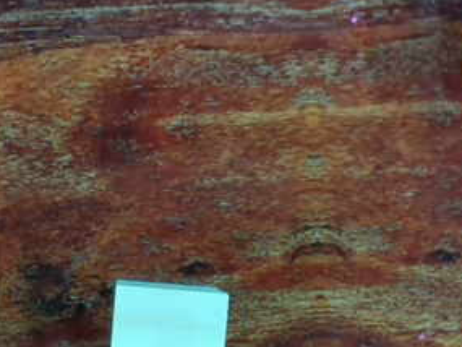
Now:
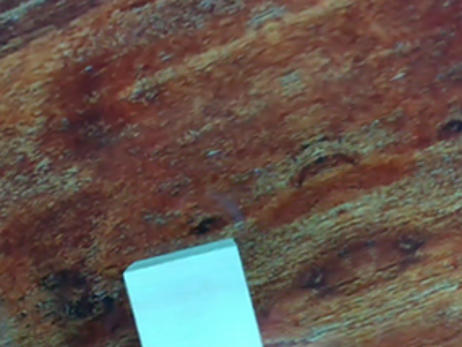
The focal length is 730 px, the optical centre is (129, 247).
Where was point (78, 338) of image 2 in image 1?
[39, 333]
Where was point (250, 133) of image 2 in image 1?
[263, 198]
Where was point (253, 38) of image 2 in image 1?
[294, 115]
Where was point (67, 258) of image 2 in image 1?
[55, 255]
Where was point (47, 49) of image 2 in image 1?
[106, 56]
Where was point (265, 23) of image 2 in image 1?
[308, 106]
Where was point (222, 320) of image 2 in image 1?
out of view
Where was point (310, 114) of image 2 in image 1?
[321, 200]
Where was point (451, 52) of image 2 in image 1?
[458, 190]
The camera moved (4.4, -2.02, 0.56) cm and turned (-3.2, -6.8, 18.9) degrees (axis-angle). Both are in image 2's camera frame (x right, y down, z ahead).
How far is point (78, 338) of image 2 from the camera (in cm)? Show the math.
In image 1: (39, 333)
Lens distortion: small
Corrected for the turn = (39, 333) rotated by (3.2, 6.8, -18.9) degrees = (150, 302)
Parallax in x = 150 − 78 = 72 px
Pixels from centre = 150 − 129 = 21 px
Depth = (focal length × move right − pixels from centre × move ahead) ÷ parallax = (730 × 4.4 − 21 × 0.56) ÷ 72 = (3212 − 11.76) ÷ 72 = 3200.24 ÷ 72 = 44.4 cm
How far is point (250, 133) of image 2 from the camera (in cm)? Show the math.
In image 1: (263, 198)
Lens distortion: small
Corrected for the turn = (263, 198) rotated by (3.2, 6.8, -18.9) degrees = (324, 99)
Parallax in x = 324 − 250 = 74 px
Pixels from centre = 324 − 129 = 195 px
Depth = (focal length × move right − pixels from centre × move ahead) ÷ parallax = (730 × 4.4 − 195 × 0.56) ÷ 74 = (3212 − 109.2) ÷ 74 = 3102.8 ÷ 74 = 41.9 cm
